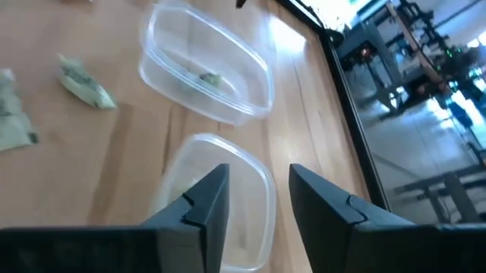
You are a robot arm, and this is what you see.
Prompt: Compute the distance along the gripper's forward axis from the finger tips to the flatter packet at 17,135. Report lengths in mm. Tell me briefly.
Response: Estimated 46 mm.

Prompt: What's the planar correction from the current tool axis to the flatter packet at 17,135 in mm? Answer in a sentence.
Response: Translate 150 mm left and 2 mm up.

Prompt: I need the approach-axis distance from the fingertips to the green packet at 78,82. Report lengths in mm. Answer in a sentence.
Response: That'd be 92 mm.

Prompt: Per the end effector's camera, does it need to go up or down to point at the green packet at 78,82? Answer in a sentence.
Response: It has to go up to point at the green packet at 78,82.

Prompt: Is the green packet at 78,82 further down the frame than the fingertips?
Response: No.

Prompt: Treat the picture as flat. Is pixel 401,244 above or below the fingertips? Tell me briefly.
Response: In the picture, pixel 401,244 is below the fingertips.

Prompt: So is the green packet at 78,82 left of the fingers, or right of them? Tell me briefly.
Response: From what I can see, left.

